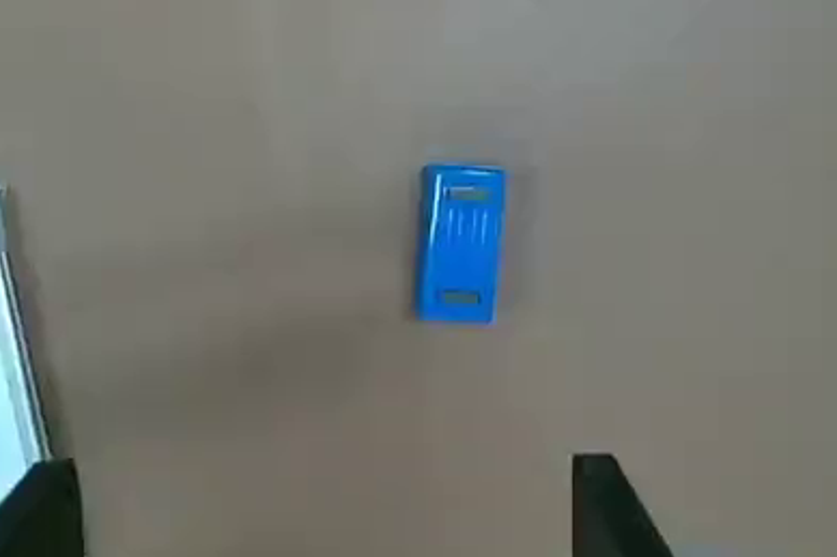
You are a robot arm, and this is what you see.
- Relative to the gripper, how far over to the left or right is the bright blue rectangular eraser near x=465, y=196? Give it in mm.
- 65 mm to the right
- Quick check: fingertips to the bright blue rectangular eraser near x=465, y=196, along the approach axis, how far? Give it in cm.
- about 40.9 cm
